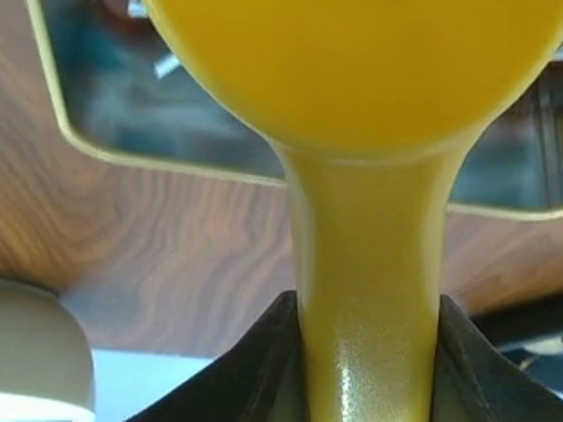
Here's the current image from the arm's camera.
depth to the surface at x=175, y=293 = 403 mm.
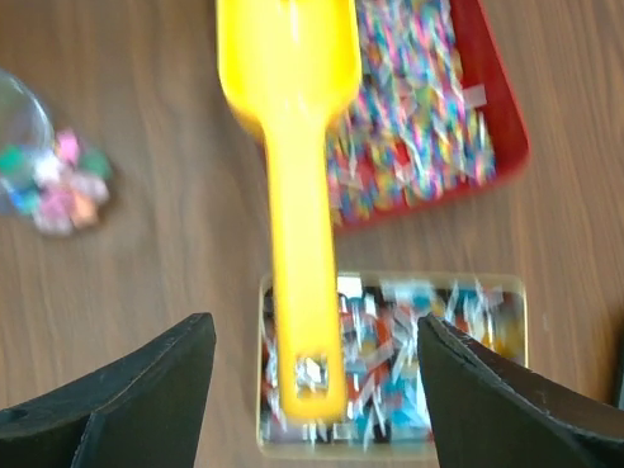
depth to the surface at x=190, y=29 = 403 mm.
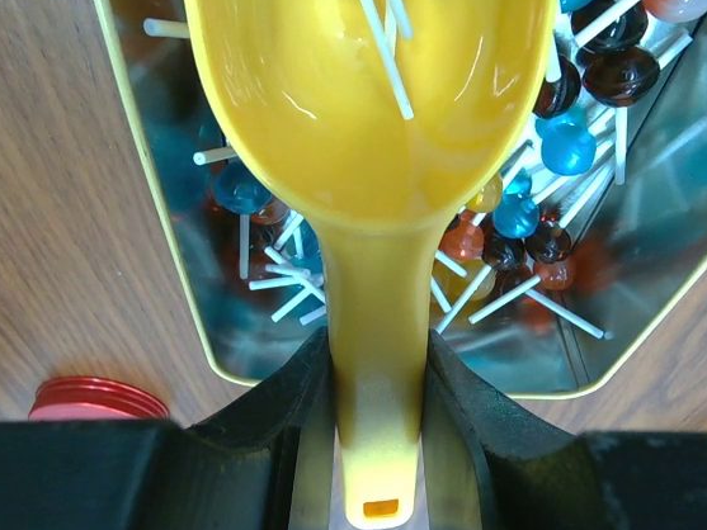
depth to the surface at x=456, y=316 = 175 mm.
